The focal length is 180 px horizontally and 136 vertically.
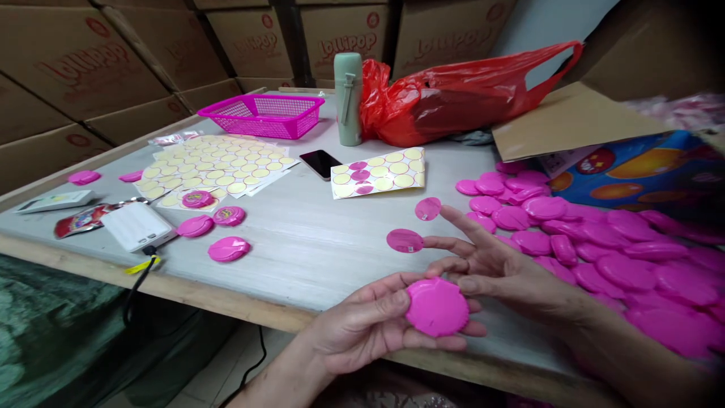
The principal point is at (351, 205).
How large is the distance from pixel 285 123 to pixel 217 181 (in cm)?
28.6

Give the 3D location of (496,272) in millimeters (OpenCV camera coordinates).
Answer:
(151, 93, 185)

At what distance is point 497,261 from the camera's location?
0.578ft

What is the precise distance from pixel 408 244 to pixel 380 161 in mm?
286

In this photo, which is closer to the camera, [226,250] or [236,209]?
[226,250]

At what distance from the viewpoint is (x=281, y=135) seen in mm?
563

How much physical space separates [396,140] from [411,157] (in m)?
0.13

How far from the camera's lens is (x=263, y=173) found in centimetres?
43.9

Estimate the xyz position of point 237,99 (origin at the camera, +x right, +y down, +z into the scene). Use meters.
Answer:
(-0.413, -0.509, 0.643)

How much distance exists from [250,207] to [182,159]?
30.8 centimetres

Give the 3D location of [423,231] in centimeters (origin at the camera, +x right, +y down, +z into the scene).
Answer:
(12.8, 6.3, 31.5)

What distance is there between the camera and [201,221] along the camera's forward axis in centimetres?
33.1

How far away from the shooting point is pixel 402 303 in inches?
5.80

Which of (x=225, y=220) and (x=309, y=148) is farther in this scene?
(x=309, y=148)

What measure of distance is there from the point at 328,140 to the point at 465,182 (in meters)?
0.43

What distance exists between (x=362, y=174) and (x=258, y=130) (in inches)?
16.83

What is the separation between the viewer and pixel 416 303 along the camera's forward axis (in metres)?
0.15

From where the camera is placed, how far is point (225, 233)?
330mm

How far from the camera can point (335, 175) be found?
418mm

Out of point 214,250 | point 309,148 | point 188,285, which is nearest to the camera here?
point 188,285

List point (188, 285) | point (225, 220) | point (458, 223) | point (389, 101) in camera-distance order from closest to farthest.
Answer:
point (458, 223)
point (188, 285)
point (225, 220)
point (389, 101)

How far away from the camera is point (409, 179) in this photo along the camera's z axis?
373 millimetres
